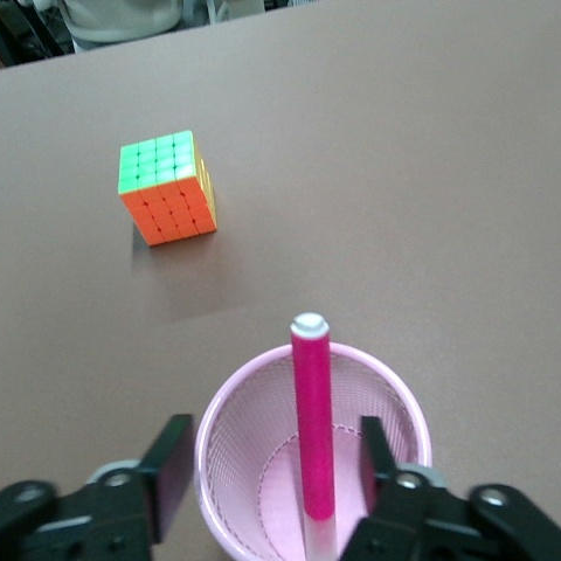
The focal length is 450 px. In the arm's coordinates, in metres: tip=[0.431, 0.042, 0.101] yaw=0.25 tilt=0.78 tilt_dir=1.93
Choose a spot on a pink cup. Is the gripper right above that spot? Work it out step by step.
Pink cup: pixel (274, 491)
Spot straight below the gripper: (298, 499)
Error right in the picture: about -0.018 m
Error up in the picture: about 0.014 m
Picture right, in the arm's axes = (cos(yaw), sin(yaw)) = (cos(0.25), sin(0.25)) = (0.969, 0.247)
Picture up, in the arm's axes = (-sin(yaw), cos(yaw)) = (-0.247, 0.969)
Move = error right * picture right + error up * picture up = -0.018 * (0.969, 0.247) + 0.014 * (-0.247, 0.969) = (-0.021, 0.009) m
New position = tip + move = (0.431, 0.042) + (-0.021, 0.009) = (0.410, 0.051) m
Distance to move = sqrt((-0.021)^2 + 0.009^2) = 0.023 m
Lined up (within 0.02 m)? 0.023 >= 0.02, so no
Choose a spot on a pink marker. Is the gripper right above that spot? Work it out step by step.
Pink marker: pixel (311, 421)
Spot straight below the gripper: (298, 499)
Error right in the picture: about 0.012 m
Error up in the picture: about 0.021 m
Picture right, in the arm's axes = (cos(yaw), sin(yaw)) = (cos(0.25), sin(0.25)) = (0.969, 0.247)
Picture up, in the arm's axes = (-sin(yaw), cos(yaw)) = (-0.247, 0.969)
Move = error right * picture right + error up * picture up = 0.012 * (0.969, 0.247) + 0.021 * (-0.247, 0.969) = (0.006, 0.023) m
New position = tip + move = (0.431, 0.042) + (0.006, 0.023) = (0.437, 0.065) m
Distance to move = sqrt(0.006^2 + 0.023^2) = 0.024 m
Lined up (within 0.02 m)? 0.024 >= 0.02, so no
